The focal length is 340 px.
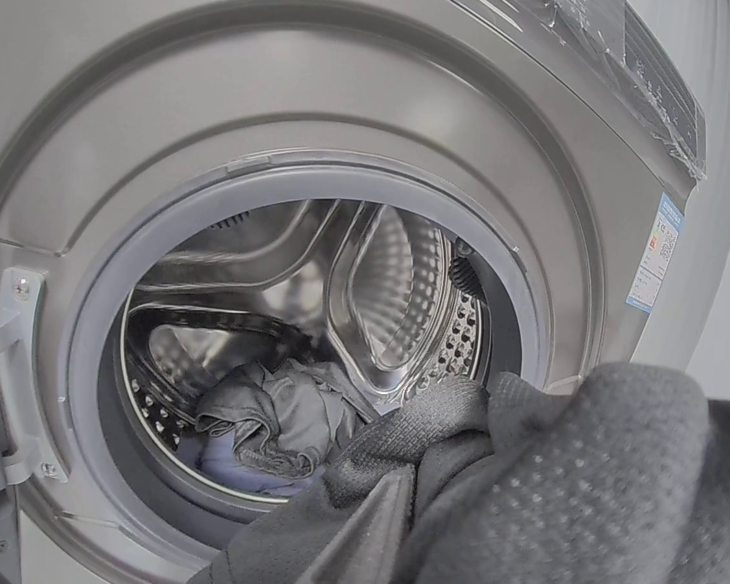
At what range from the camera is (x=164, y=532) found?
0.641 feet

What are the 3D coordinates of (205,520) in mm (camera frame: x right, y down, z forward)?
(-139, 184, 237)

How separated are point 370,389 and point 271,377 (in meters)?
0.190

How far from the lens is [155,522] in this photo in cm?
19.3

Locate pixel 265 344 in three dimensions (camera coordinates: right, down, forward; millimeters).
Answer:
(-148, 76, 496)

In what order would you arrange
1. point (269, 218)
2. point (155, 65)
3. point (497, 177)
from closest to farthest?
point (155, 65) → point (497, 177) → point (269, 218)

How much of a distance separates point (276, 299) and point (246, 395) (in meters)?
0.145

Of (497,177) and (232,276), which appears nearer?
(497,177)

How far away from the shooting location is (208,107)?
0.450 ft

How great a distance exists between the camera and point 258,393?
1.219ft

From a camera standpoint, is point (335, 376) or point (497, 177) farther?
point (335, 376)

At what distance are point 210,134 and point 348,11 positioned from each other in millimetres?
85

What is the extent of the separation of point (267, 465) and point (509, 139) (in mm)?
347

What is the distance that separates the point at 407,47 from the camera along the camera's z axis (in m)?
0.146

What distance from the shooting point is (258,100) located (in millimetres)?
142

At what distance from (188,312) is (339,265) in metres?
0.218

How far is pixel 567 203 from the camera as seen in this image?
202 mm

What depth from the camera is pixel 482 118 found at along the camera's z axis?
0.556 ft

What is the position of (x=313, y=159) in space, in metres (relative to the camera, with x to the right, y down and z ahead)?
(-0.025, -0.060, 0.151)

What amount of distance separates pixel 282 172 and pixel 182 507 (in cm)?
26.1

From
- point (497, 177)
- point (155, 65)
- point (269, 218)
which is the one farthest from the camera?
point (269, 218)

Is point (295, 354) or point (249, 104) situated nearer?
point (249, 104)

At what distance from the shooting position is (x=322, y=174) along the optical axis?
153mm
